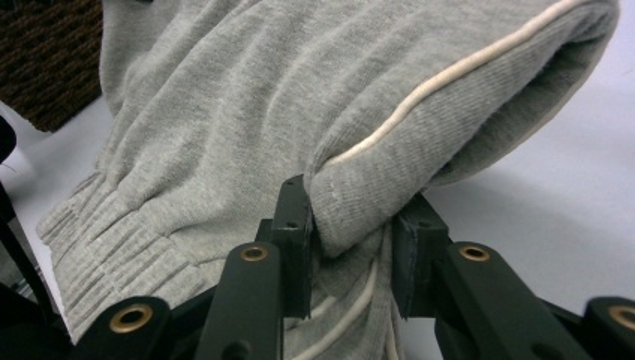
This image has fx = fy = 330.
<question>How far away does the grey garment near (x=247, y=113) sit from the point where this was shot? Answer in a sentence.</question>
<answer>I'd estimate 126 millimeters.</answer>
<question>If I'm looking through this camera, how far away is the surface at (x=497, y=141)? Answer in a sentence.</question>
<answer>It's 95 millimeters away.</answer>
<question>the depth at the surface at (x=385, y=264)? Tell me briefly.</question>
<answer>About 89 millimeters.</answer>
